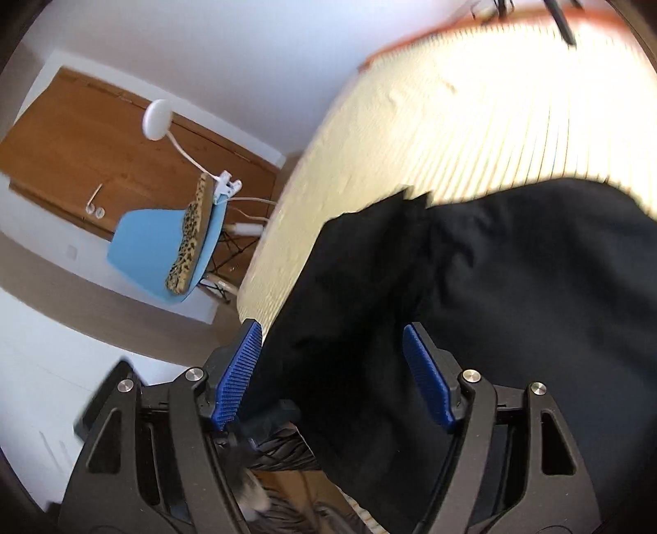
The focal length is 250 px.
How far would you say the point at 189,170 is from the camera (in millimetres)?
1214

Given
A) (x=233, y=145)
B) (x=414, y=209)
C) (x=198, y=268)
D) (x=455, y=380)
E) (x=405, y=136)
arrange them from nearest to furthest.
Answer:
(x=455, y=380) → (x=414, y=209) → (x=405, y=136) → (x=198, y=268) → (x=233, y=145)

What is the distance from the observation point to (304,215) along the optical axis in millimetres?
383

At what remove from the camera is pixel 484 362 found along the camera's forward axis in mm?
131

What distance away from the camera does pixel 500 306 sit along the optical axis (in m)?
0.135

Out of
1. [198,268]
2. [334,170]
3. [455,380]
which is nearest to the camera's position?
[455,380]

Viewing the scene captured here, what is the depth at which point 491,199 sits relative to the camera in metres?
0.157

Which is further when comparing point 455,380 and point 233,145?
point 233,145

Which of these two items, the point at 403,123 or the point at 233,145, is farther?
the point at 233,145

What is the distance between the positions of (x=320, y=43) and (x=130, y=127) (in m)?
1.300

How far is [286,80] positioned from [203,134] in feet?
3.047

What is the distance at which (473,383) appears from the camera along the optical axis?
0.061m

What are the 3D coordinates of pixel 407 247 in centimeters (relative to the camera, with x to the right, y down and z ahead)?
(6.7, -1.0, 20.7)

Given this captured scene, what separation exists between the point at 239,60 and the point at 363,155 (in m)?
0.619

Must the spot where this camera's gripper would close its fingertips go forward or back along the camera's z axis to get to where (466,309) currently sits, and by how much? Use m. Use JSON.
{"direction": "forward", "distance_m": 0.024}

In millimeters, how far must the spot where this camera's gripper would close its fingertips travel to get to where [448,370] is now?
70

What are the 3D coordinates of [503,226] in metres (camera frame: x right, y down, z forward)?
(0.123, -0.023, 0.145)

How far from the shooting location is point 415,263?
0.200 metres

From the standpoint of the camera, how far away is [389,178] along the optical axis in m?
0.256

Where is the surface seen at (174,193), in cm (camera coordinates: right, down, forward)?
(-84.4, -36.3, 118.6)

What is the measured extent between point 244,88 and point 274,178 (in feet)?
2.732

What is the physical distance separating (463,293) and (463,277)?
0.011 m

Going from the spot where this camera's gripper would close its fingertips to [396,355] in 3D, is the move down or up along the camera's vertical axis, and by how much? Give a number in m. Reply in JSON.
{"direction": "down", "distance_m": 0.038}

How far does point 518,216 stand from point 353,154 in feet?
0.794

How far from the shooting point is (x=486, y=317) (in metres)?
0.140

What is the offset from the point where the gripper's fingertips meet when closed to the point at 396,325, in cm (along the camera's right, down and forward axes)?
(5.5, 1.8, 7.0)
